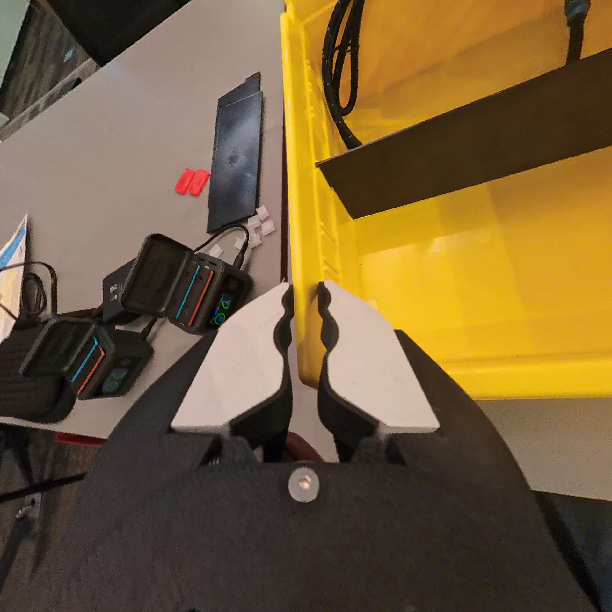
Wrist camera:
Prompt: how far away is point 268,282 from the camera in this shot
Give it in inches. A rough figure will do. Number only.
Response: 11

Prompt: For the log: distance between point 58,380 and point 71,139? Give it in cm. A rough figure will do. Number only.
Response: 55

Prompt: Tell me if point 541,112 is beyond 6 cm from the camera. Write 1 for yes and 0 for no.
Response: 1

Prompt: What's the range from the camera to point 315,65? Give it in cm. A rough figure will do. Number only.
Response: 22

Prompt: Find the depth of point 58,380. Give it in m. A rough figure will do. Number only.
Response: 0.36

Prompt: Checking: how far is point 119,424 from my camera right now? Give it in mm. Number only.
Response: 64

